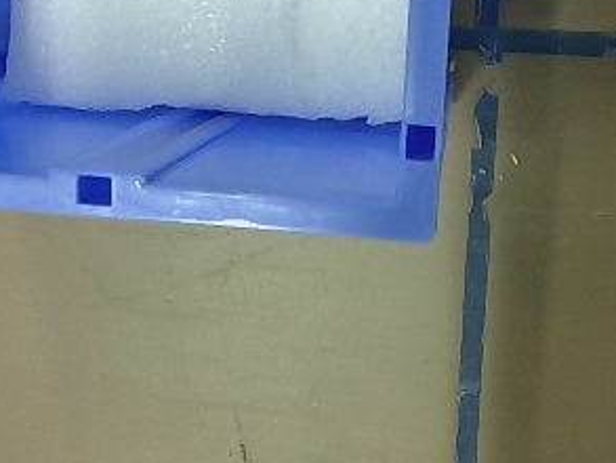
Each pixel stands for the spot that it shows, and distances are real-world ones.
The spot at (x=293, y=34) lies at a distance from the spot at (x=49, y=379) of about twenty centimetres.
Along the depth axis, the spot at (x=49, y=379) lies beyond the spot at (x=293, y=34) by seven centimetres.
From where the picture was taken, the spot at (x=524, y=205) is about forty centimetres away.
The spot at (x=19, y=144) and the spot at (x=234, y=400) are sixteen centimetres apart.
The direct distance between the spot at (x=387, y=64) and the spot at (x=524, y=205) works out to eight centimetres.
